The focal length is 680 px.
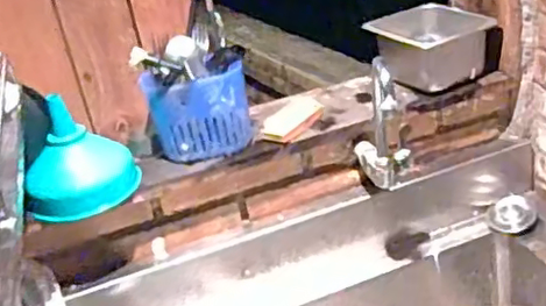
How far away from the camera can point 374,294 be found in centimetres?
114.5

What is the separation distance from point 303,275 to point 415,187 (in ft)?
0.72

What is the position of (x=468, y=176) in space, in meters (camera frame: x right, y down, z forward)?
(0.318, 0.039, 1.082)

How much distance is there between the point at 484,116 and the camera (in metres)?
1.10

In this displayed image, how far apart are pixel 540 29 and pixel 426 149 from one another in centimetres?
26.2

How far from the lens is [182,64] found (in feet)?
2.99

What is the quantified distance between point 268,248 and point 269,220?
0.139 ft

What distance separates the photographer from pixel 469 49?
1037mm

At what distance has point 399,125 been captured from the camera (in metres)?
0.99

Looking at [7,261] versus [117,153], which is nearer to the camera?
[7,261]

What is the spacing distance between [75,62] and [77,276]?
0.958 feet

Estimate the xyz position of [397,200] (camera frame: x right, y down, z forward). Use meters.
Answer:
(0.198, 0.076, 1.071)

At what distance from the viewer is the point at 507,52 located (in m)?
1.04

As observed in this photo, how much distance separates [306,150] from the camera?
3.363 feet

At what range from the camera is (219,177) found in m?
1.01

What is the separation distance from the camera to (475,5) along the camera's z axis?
1096mm

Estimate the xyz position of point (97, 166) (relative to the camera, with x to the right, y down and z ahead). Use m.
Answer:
(-0.226, 0.017, 0.952)

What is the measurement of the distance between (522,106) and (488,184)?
147 mm

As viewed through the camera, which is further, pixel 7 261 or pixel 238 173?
pixel 238 173

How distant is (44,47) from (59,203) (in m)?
0.22
